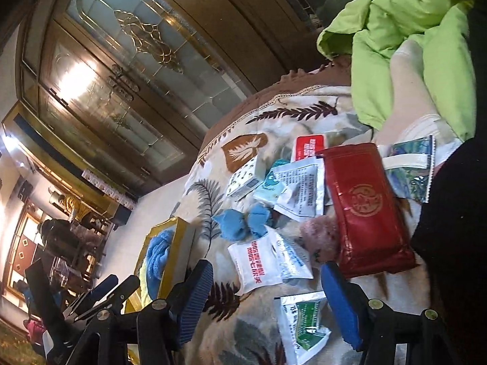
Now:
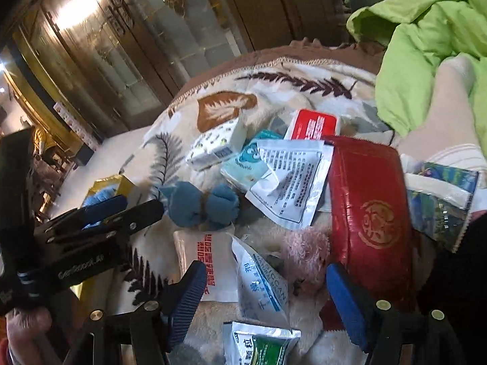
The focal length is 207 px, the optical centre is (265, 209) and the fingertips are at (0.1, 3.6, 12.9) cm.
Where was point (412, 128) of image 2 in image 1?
[385, 121]
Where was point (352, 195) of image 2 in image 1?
[341, 186]
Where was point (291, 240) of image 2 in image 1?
[304, 223]
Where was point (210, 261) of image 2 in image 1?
[258, 259]
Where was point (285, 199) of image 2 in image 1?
[299, 203]
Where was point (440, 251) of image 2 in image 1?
[421, 205]
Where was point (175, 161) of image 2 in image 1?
[217, 198]
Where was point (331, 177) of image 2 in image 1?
[326, 179]
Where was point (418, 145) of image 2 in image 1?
[389, 133]
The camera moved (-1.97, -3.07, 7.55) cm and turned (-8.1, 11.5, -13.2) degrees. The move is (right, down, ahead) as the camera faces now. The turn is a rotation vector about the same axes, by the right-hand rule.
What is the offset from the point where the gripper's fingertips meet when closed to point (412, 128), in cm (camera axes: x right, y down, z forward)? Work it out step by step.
Same point in image 1: (385, 121)
Lens distortion: too large to triangulate
Depth ≈ 18.9 cm
Right of the camera ≈ 17.8 cm
Down from the camera ≈ -9.7 cm
Offset = (right, down, depth) - fingertips = (17.8, -9.7, 18.9) - (0.1, 3.6, 12.9) = (17.7, -13.3, 6.0) cm
If I closed now, would that point be between the fingertips? no
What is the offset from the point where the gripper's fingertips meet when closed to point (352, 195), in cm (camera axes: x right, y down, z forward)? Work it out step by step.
Same point in image 1: (341, 186)
Lens distortion: small
Without the rotation = (341, 186) rotated by (8.1, -11.5, 13.2) degrees = (304, 171)
Shift in x = 304 - 352 = -48 px
Pixels from centre = 304 - 265 = 39 px
Depth = (focal length * move right - pixels from centre * move ahead) / shift = (207 * (-1.97) - 39 * 7.55) / (-48) = (-407.79 - 294.45) / (-48) = -702.24 / (-48) = 14.6 cm
Right of the camera ≈ 6.5 cm
Down from the camera ≈ -1.1 cm
Offset = (right, down, depth) - fingertips = (6.5, -1.1, 14.6) - (0.1, 3.6, 12.9) = (6.4, -4.7, 1.7) cm
If I closed now, would that point be between the fingertips? no
